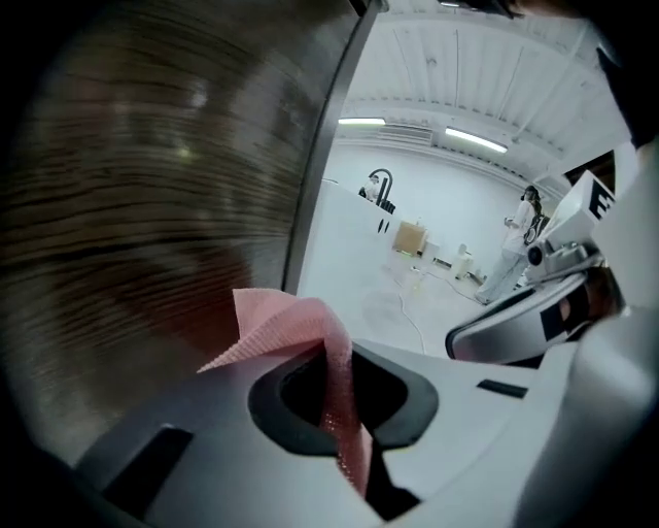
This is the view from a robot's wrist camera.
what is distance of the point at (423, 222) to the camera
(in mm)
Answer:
3400mm.
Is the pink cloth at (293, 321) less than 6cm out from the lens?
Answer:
No.
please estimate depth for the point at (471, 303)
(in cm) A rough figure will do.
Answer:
146cm.
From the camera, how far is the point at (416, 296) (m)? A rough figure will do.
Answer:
1.28m.
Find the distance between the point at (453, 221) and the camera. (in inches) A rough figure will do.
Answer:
120in.
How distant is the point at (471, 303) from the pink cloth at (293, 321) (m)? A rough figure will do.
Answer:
2.22m.
